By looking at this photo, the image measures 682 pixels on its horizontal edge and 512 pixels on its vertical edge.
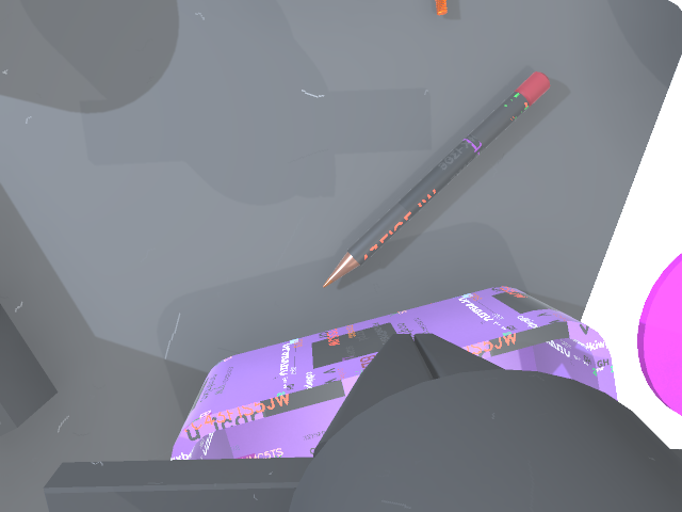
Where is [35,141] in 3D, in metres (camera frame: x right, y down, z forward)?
(-0.112, -0.042, 0.175)

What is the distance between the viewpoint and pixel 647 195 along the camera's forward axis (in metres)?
0.198

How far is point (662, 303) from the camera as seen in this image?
0.202 m

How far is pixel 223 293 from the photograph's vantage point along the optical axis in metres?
0.190

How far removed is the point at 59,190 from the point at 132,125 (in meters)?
0.037

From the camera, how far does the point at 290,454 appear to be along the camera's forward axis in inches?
7.86

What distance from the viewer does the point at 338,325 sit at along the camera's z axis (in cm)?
19.6

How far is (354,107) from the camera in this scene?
182 millimetres

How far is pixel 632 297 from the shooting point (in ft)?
0.671

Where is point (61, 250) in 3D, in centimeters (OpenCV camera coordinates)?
(-10.7, -0.2, 18.2)

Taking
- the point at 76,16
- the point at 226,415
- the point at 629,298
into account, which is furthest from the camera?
the point at 629,298

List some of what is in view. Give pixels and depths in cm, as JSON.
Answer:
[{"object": "pen", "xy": [442, 174], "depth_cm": 18.1}]

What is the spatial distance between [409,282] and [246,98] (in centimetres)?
9.6

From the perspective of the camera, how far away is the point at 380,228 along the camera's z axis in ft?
0.598

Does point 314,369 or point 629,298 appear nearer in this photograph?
point 314,369

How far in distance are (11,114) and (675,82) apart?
0.839ft

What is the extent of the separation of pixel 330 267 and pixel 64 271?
0.103 metres

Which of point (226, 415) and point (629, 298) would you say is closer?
point (226, 415)
